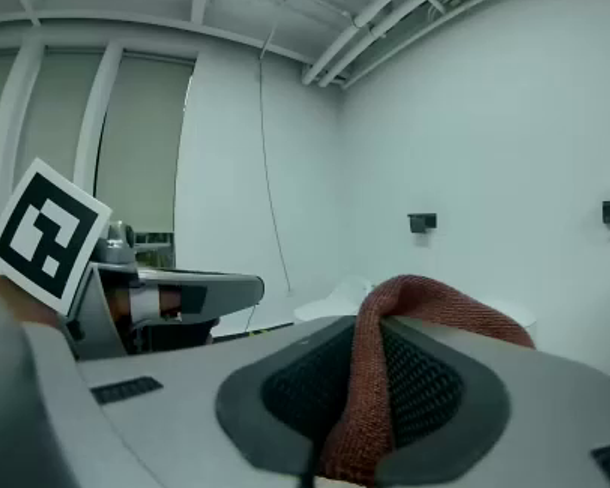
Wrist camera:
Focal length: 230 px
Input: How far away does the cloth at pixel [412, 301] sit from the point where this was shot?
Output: around 113 mm
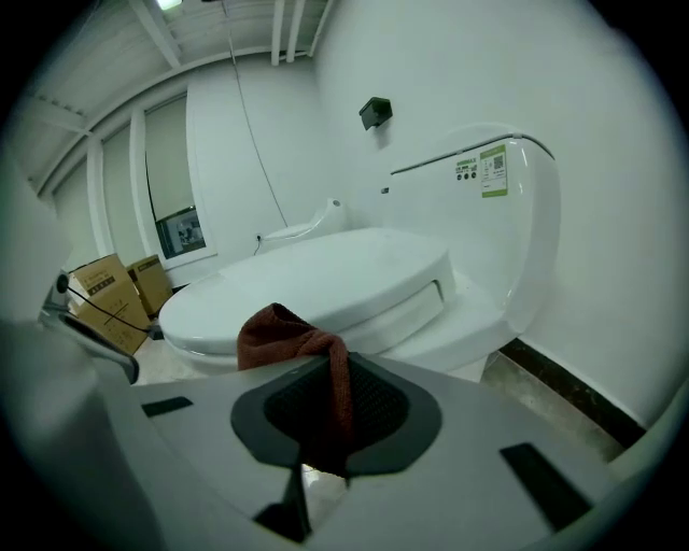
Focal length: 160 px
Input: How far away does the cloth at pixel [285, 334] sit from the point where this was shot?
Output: around 112 mm
